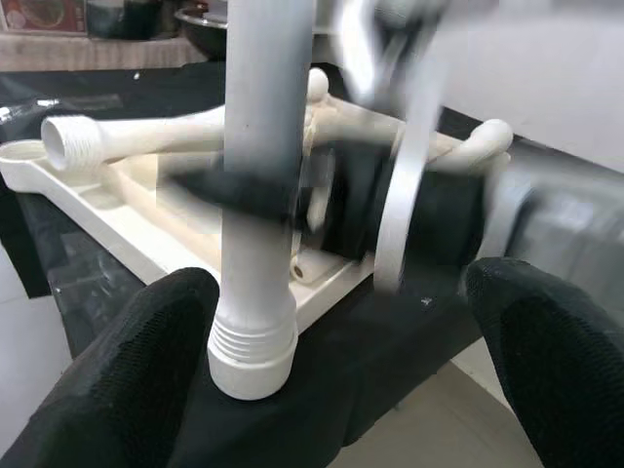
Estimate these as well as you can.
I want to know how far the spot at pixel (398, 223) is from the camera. Roughly 13.2 centimeters
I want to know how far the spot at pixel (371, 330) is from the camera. Roughly 29.3 centimeters
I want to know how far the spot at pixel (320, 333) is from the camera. Roughly 28.5 centimeters
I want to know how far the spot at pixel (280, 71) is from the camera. Roughly 15.5 centimeters
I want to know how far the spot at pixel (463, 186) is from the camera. Roughly 14.1 centimeters
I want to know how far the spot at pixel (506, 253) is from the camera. Roughly 14.6 centimeters
